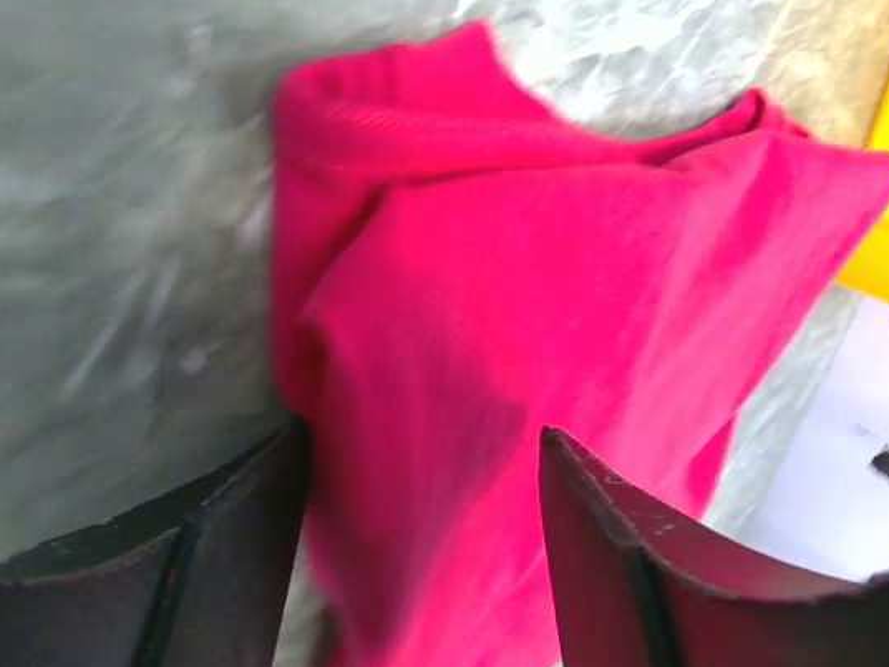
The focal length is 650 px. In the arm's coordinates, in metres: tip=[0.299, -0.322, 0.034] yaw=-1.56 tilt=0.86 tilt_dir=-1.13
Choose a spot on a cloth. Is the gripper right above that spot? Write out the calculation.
Cloth: pixel (495, 269)
Going straight down, the gripper lands at: (421, 438)
Gap right in the image ≈ 0.023 m
Gap up in the image ≈ 0.035 m
Image right, in the arm's axes = (cos(yaw), sin(yaw)) = (cos(-1.56), sin(-1.56)) = (0.011, -1.000)
Image up, in the arm's axes = (-sin(yaw), cos(yaw)) = (1.000, 0.011)
Move = gap right × image right + gap up × image up = 0.023 × (0.011, -1.000) + 0.035 × (1.000, 0.011) = (0.035, -0.023) m
Target = tip + move = (0.299, -0.322) + (0.035, -0.023) = (0.334, -0.345) m
Distance to move = √(0.035² + (-0.023)²) = 0.042 m
Lined up (within 0.02 m)? 0.042 ≥ 0.02, so no
